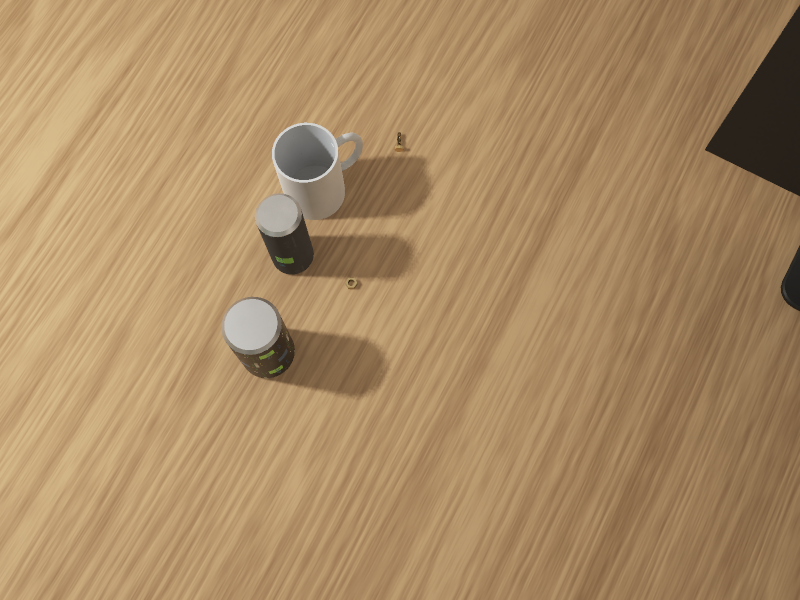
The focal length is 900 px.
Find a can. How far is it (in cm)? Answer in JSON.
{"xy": [258, 337], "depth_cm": 97.1}
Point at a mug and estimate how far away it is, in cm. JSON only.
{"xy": [310, 161], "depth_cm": 115.2}
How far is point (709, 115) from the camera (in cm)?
118.2
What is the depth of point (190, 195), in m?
1.158
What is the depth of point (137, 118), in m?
1.194
